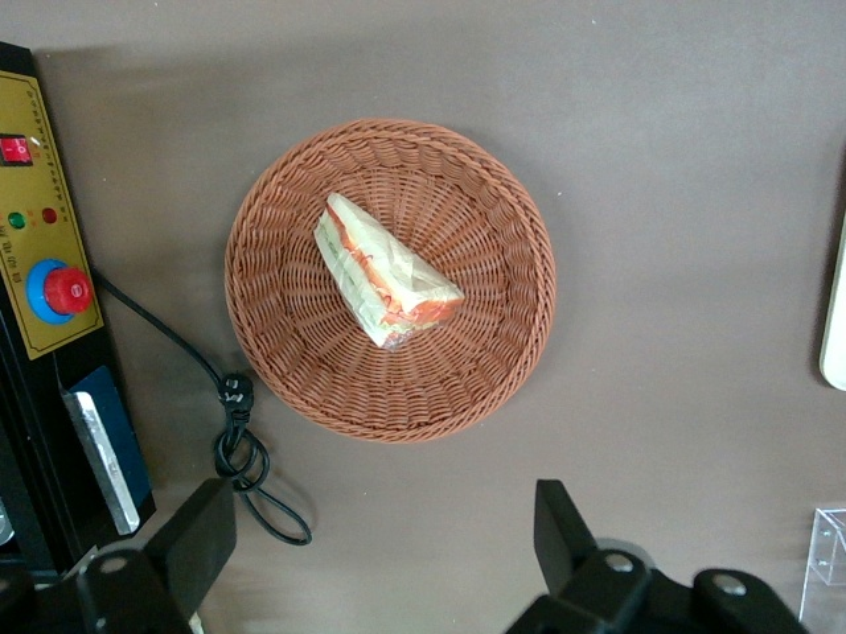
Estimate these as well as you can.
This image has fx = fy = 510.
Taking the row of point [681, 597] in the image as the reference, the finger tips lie above it.
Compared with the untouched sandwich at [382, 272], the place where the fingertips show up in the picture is lower.
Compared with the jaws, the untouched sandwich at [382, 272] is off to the left.
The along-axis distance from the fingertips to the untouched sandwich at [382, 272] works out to 24.2 centimetres.
